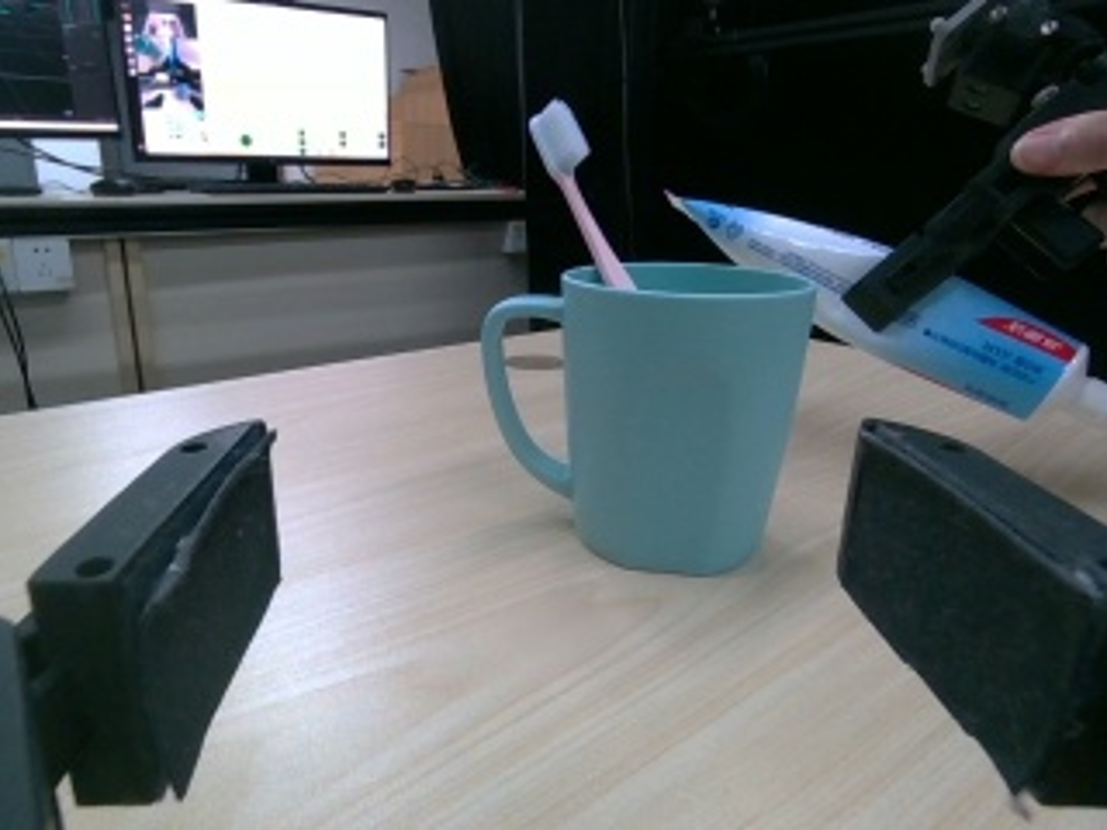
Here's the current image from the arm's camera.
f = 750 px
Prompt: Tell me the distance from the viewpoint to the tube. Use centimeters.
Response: Somewhere near 32.1 cm.

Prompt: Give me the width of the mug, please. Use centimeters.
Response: The mug: about 10.6 cm.

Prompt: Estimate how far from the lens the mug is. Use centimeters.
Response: Approximately 24.3 cm.

